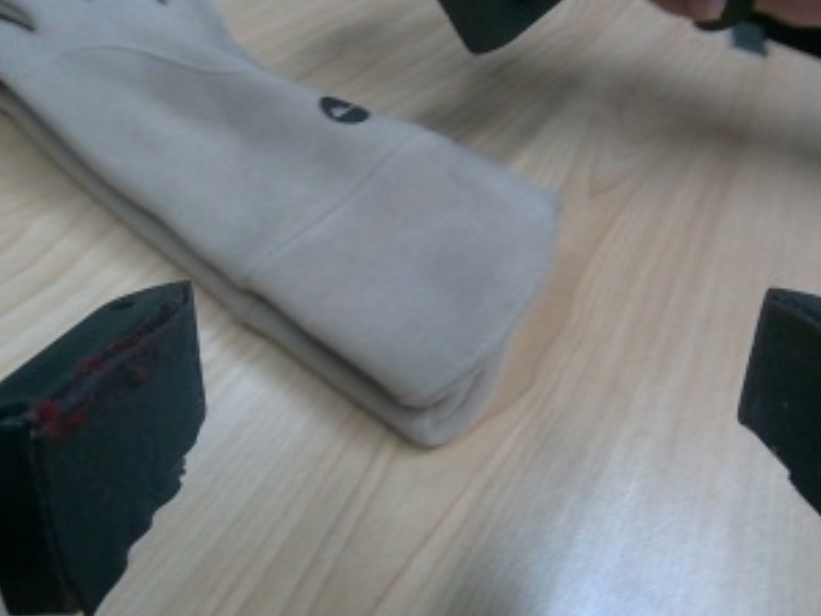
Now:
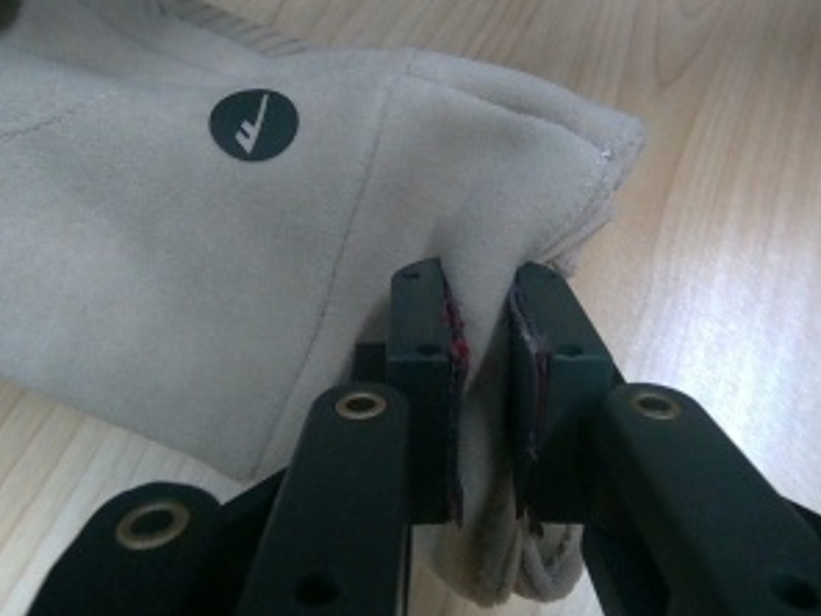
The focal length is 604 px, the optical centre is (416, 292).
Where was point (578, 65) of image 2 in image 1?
[532, 164]
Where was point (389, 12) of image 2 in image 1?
[393, 97]
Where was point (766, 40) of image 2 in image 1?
[674, 186]
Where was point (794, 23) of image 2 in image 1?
[695, 181]
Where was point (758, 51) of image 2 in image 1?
[668, 190]
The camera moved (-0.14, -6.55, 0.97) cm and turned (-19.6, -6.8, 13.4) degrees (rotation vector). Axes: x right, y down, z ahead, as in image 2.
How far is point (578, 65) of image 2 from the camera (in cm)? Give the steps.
Same point in image 1: (532, 164)
Lens distortion: small
Without the rotation = (532, 164) rotated by (19.6, 6.8, -13.4) degrees = (567, -125)
Shift in y = -125 - 65 = -190 px
Pixels from centre = -125 - 292 = -417 px
Depth = (focal length * move down - pixels from centre * move ahead) / shift = (604 * (-6.55) - (-417) * 0.97) / (-190) = (-3956.2 - (-404.49)) / (-190) = -3551.71 / (-190) = 18.7 cm
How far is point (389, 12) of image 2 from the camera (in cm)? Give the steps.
Same point in image 1: (393, 97)
Lens distortion: small
Without the rotation = (393, 97) rotated by (19.6, 6.8, -13.4) degrees = (387, -164)
Shift in y = -164 - 12 = -176 px
Pixels from centre = -164 - 292 = -456 px
Depth = (focal length * move down - pixels from centre * move ahead) / shift = (604 * (-6.55) - (-456) * 0.97) / (-176) = (-3956.2 - (-442.32)) / (-176) = -3513.88 / (-176) = 20.0 cm
